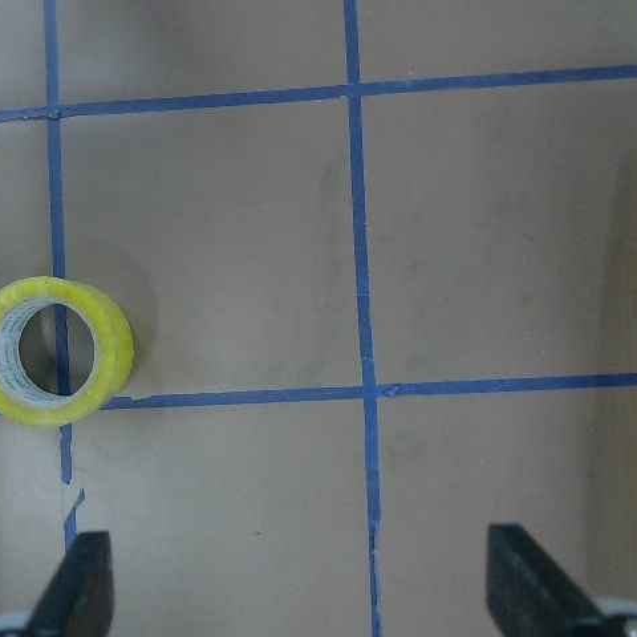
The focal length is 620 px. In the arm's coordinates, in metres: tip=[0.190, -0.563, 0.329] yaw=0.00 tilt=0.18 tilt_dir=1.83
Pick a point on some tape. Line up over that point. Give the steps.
Tape: pixel (0, 377)
Spot straight below the gripper: (289, 420)
Offset right in the picture ≈ -0.211 m
Offset up in the picture ≈ 0.040 m
Picture right, in the arm's axes = (cos(yaw), sin(yaw)) = (cos(0.00), sin(0.00)) = (1.000, 0.000)
Picture up, in the arm's axes = (-sin(yaw), cos(yaw)) = (0.000, 1.000)
Move = offset right × picture right + offset up × picture up = -0.211 × (1.000, 0.000) + 0.040 × (0.000, 1.000) = (-0.211, 0.040) m
Goal = tip + move = (0.190, -0.563) + (-0.211, 0.040) = (-0.021, -0.523) m
Length of the move = √((-0.211)² + 0.040²) = 0.215 m
Lined up before moving (within 0.02 m)? 0.215 ≥ 0.02, so no
